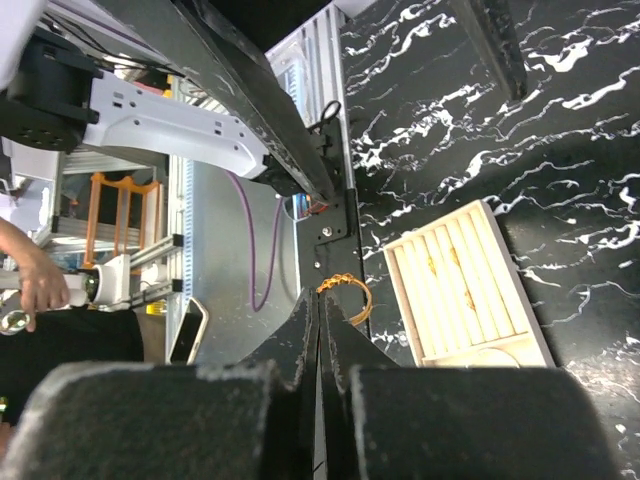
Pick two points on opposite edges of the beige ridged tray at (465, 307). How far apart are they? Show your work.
True span ≈ 13.6 cm
Opposite edges: (405, 326), (519, 281)
Apparent span = √((519 - 405)² + (326 - 281)²) = 123 px
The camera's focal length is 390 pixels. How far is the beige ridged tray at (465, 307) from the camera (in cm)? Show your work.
Depth = focal length × true span / apparent span = 390 × 13.6 / 123 = 43.1 cm
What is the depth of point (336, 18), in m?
0.659
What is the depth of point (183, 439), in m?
0.030
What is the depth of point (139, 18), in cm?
11.4
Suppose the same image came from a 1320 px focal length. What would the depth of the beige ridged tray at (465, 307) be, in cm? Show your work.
Depth = focal length × true span / apparent span = 1320 × 13.6 / 123 = 146.0 cm
